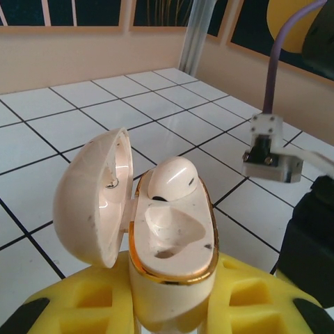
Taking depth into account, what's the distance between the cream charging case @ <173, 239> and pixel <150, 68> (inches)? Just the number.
28.5

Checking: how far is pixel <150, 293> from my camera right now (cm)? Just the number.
6.1

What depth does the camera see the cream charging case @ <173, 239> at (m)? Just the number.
0.071

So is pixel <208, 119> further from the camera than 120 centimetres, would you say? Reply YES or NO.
NO.

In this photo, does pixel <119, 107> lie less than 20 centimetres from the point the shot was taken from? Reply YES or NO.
NO.

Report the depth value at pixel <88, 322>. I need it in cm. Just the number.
5.7

